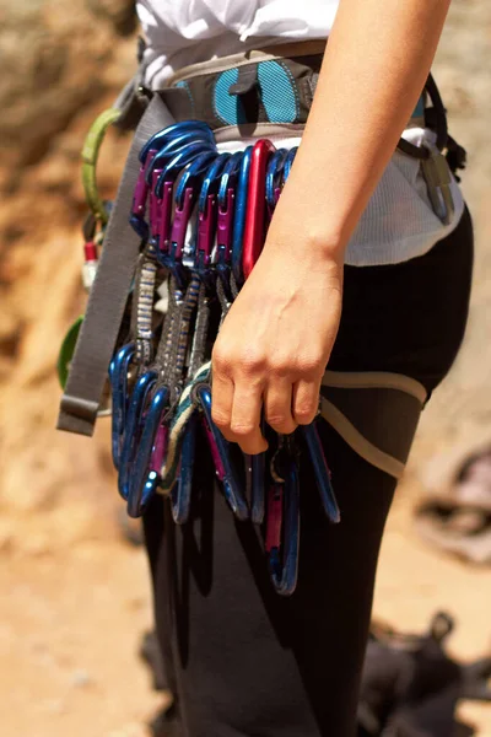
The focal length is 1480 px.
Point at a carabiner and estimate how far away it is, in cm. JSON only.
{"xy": [255, 205], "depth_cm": 101.1}
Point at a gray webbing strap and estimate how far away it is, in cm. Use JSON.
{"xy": [108, 291], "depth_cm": 116.3}
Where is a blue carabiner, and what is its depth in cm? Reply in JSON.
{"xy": [241, 214], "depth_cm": 102.0}
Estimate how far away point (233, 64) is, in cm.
106.5
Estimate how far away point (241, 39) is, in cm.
105.8
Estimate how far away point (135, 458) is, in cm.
111.7
